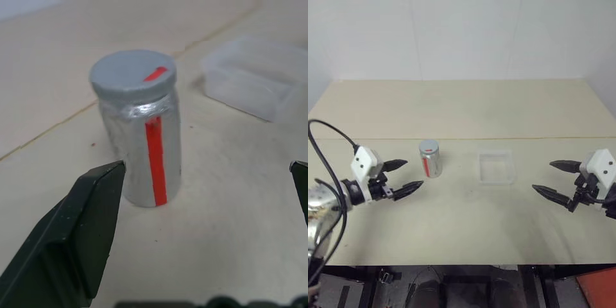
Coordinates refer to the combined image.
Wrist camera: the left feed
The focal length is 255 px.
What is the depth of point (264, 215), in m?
0.196
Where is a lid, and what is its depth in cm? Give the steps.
Position in the image: (132, 72)
Endpoints: (90, 75), (176, 75)
Apparent span = 176 − 90 = 86 px
True span ≈ 5.0 cm
Distance from the camera = focal length × true span / apparent span = 255 × 5.0 / 86 = 14.8 cm
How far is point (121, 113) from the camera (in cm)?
14.2
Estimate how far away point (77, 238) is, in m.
0.062
